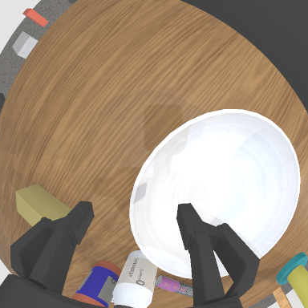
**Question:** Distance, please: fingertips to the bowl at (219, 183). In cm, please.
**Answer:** 9.6 cm

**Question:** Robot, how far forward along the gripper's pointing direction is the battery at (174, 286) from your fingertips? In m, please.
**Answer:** 0.011 m

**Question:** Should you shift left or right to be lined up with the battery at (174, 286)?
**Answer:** right

